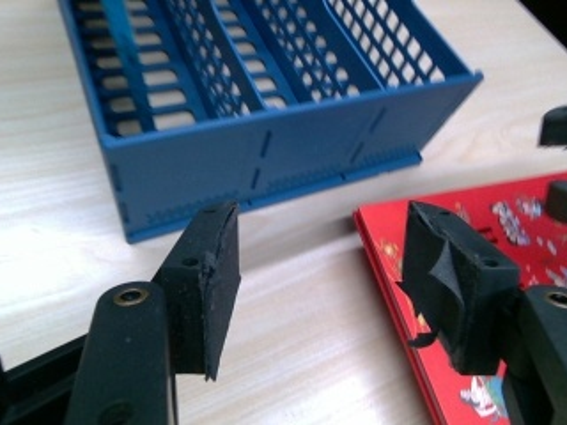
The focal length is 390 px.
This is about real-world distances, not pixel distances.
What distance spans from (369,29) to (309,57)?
82 mm

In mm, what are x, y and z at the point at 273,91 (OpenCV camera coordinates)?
(-8, -107, 338)

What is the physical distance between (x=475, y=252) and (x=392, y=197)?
0.248 meters

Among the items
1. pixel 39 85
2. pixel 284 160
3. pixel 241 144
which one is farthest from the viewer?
pixel 39 85

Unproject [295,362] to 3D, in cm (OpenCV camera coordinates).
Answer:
(0.7, 9.2, 23.5)

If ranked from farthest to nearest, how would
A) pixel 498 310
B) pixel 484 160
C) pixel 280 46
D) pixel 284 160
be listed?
pixel 484 160 → pixel 280 46 → pixel 284 160 → pixel 498 310

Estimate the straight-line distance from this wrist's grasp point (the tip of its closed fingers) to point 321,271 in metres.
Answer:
0.160

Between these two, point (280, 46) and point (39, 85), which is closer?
point (39, 85)

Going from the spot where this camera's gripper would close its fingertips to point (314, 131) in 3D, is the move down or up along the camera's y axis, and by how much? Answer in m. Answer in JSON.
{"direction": "up", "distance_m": 0.056}

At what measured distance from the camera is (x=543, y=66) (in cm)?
47.6

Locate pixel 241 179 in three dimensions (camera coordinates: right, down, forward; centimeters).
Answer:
(-2.6, -2.1, 24.5)

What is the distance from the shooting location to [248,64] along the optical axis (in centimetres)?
35.2

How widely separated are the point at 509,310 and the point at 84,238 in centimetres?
24.1

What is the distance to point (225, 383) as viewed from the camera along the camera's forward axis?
0.221 meters

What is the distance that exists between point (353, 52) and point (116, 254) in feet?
0.666

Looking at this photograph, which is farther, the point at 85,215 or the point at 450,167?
the point at 450,167

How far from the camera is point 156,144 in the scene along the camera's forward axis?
182 millimetres

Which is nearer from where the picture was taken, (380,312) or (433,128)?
(380,312)

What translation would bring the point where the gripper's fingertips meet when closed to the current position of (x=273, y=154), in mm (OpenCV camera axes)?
(-17, -43, 122)

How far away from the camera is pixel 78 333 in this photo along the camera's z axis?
216 millimetres

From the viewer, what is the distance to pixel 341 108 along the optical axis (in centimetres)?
22.3

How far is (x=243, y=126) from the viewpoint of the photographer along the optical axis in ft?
0.651

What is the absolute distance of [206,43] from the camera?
0.269 metres

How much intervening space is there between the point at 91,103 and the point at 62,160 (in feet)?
0.331

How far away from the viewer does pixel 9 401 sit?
61 mm

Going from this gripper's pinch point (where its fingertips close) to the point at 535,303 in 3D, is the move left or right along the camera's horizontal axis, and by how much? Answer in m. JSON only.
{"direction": "right", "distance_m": 0.030}

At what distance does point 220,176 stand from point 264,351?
110mm
